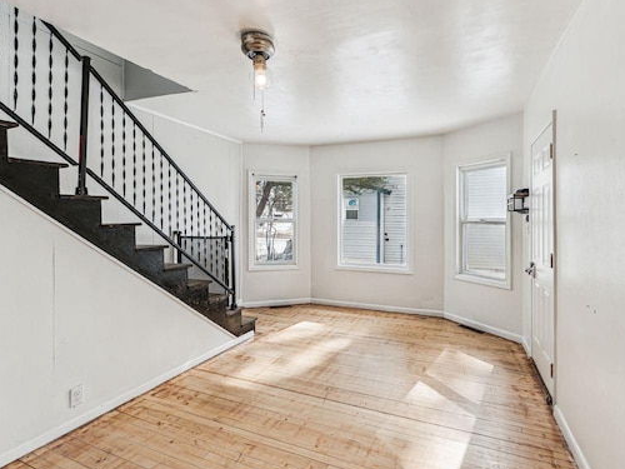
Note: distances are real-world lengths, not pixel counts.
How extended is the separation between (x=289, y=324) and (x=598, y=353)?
359 centimetres

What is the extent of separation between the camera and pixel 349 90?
10.4ft

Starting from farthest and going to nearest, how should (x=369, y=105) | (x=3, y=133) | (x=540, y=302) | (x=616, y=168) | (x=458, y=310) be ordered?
(x=458, y=310) → (x=369, y=105) → (x=540, y=302) → (x=3, y=133) → (x=616, y=168)

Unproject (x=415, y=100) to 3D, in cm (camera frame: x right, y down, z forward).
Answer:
(105, -134, 338)

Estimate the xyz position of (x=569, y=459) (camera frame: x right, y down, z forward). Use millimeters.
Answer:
(1489, 1299, 1894)

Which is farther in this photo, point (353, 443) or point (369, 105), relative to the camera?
point (369, 105)

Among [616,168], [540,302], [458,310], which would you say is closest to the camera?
[616,168]

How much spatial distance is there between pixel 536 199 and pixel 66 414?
3863 mm

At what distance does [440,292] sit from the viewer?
15.8 ft

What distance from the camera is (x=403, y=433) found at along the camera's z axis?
7.37ft

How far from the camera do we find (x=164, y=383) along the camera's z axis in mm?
3091

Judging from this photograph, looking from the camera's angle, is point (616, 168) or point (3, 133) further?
point (3, 133)

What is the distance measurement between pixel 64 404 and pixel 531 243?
387 centimetres

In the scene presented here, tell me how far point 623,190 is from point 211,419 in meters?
2.74

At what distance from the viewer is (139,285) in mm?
2906

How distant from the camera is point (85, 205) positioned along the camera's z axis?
250 centimetres

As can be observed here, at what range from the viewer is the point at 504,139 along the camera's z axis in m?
3.84

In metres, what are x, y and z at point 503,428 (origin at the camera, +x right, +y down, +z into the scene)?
(1.29, 1.30, 2.23)

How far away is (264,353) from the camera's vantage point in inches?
146

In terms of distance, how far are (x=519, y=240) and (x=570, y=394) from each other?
2.07 m

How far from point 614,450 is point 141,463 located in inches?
94.8

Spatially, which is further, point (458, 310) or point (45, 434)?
point (458, 310)

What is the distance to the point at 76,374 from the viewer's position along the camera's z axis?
246 cm
